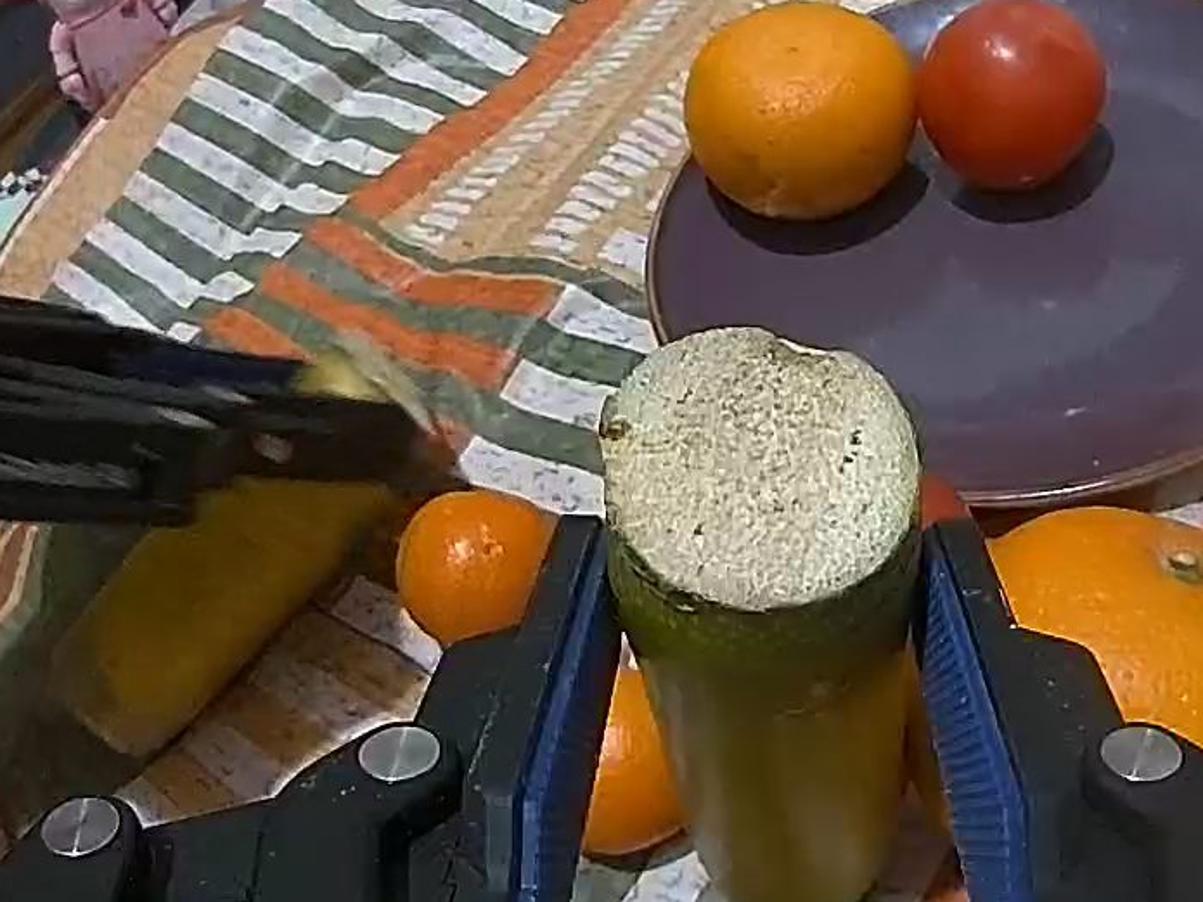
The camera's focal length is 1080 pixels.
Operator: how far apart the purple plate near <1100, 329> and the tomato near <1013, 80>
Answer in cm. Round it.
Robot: 6 centimetres
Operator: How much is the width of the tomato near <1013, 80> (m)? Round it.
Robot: 0.05 metres
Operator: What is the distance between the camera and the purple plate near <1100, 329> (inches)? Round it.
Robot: 10 inches
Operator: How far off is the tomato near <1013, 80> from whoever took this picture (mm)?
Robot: 256 millimetres
